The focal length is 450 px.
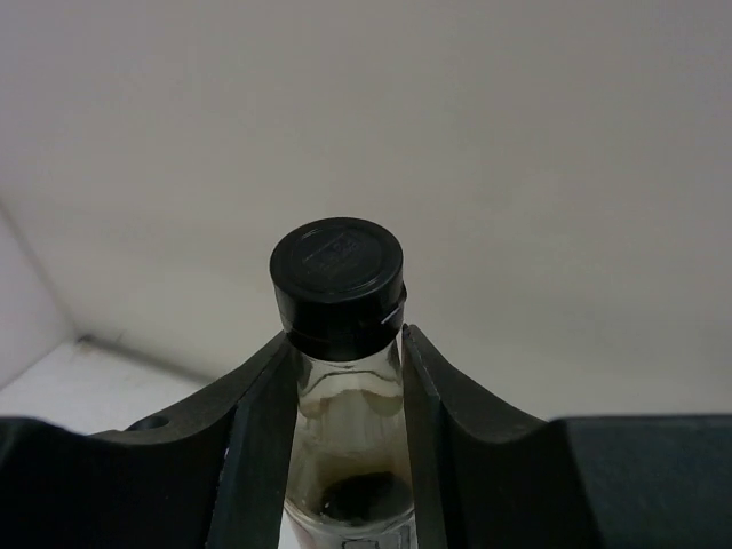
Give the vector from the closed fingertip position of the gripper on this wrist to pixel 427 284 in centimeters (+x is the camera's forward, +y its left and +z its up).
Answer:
(31.7, -6.6, 1.3)

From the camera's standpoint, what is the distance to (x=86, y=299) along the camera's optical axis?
2.377 feet

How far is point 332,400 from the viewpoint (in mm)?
138

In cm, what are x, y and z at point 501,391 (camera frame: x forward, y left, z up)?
(51.2, -15.1, -12.9)

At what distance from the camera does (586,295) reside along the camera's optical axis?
411 mm

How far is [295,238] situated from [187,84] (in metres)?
0.39

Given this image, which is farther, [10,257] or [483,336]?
[10,257]

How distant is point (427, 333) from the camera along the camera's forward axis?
504 mm

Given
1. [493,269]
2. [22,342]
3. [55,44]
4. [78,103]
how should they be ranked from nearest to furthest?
[493,269] → [55,44] → [78,103] → [22,342]

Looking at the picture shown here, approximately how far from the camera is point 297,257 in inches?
4.49

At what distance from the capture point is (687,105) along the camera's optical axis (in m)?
0.31

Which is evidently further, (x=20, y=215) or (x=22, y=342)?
(x=22, y=342)

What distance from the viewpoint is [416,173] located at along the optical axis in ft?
1.32

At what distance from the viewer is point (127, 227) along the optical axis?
586mm

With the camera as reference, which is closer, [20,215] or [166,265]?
[166,265]

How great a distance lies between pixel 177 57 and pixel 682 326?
1.710ft

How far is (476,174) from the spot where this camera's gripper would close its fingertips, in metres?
0.28

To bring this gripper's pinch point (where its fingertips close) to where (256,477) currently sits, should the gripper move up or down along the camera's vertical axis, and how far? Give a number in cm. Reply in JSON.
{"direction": "down", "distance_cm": 1.9}

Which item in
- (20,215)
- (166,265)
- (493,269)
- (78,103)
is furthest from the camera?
(20,215)

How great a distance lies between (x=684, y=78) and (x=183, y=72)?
0.41 meters

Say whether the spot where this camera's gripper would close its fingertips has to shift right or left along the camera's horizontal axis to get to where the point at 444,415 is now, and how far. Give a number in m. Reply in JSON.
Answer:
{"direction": "right", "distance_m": 0.018}

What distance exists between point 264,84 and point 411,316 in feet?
0.90

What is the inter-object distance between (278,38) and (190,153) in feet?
0.55

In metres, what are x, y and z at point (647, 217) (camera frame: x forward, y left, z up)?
(0.355, -0.222, 0.048)

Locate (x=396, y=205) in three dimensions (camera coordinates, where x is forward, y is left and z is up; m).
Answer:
(0.428, -0.026, 0.069)

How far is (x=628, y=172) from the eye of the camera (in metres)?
0.34

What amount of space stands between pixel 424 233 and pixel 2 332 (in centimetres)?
68.6
